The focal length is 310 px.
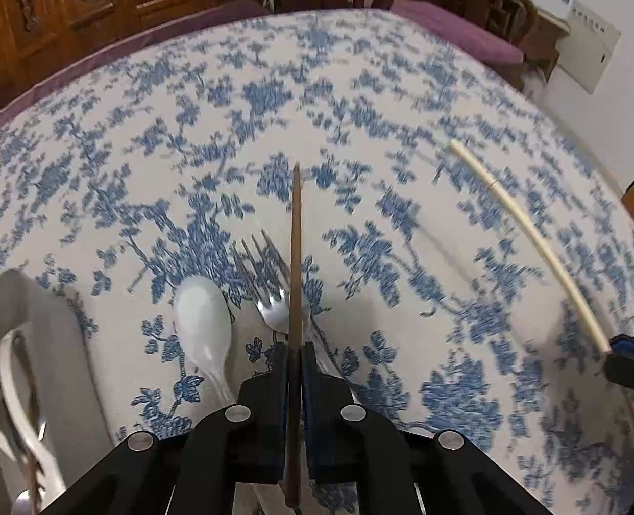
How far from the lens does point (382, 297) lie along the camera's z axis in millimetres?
178

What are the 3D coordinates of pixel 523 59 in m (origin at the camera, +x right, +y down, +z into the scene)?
(0.736, -0.700, 0.757)

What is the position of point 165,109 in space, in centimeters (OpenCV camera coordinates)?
(-15.0, -15.3, 26.7)

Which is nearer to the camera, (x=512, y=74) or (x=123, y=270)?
(x=123, y=270)

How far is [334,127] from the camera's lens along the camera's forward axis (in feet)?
0.830

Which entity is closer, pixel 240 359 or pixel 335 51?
pixel 240 359

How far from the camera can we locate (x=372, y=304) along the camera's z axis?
0.175 meters

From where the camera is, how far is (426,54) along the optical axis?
14.55 inches

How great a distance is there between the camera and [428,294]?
0.592ft

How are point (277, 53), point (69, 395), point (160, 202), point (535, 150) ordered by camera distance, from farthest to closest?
1. point (277, 53)
2. point (535, 150)
3. point (160, 202)
4. point (69, 395)

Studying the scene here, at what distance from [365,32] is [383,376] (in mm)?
479

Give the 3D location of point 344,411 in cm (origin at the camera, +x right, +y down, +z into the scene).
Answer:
(0.8, 4.2, 7.9)

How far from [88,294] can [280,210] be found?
142mm

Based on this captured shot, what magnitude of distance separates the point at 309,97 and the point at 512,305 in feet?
0.824

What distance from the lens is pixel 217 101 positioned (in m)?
0.272

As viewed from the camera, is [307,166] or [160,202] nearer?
[160,202]

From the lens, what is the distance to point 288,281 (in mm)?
179

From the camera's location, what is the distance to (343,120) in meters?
0.260

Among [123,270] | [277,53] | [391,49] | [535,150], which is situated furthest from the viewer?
[391,49]

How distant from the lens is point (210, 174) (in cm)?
22.0

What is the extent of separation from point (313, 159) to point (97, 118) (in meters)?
0.260

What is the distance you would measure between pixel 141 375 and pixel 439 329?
0.172m

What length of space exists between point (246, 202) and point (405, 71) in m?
0.276
